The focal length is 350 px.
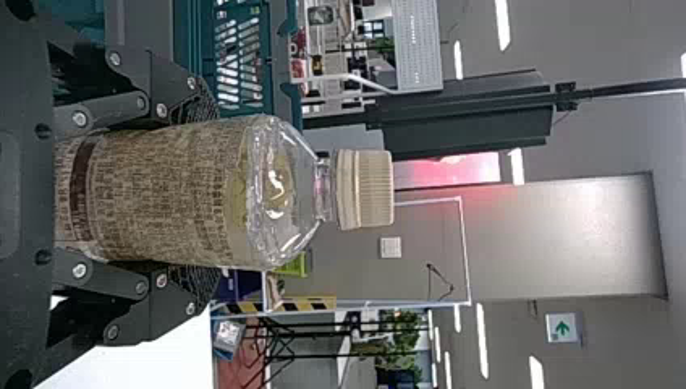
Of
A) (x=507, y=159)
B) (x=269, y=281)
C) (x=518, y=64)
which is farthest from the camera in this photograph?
(x=518, y=64)

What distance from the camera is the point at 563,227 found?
6.637 ft

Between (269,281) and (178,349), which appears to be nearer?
(178,349)

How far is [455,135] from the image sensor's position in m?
1.489

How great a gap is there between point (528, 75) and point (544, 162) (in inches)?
75.86

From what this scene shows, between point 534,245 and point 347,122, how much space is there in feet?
4.501

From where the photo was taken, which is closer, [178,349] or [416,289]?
[178,349]

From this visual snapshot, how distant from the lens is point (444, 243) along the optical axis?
209.9 centimetres

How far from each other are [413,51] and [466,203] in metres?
0.998

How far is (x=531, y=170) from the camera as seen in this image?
11.007 ft

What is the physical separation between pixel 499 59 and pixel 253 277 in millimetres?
3814

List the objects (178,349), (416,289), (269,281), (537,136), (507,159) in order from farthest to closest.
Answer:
(507,159) → (416,289) → (269,281) → (537,136) → (178,349)

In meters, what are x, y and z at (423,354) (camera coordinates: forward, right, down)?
(4.187, 0.895, 1.927)

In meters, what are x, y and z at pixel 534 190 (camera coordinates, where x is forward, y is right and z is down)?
(2.063, 1.100, -0.015)

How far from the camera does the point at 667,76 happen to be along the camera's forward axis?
6.101ft

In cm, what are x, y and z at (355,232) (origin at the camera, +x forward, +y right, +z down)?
(218.5, 4.2, 24.5)

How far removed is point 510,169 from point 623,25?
1.424 meters

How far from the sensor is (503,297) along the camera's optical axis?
2.046 meters

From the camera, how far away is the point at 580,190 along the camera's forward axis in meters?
2.027

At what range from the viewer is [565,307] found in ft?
9.050

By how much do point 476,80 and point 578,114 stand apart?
5.384ft

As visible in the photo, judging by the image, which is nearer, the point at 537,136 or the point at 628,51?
the point at 537,136

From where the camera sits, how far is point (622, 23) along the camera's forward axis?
2178mm
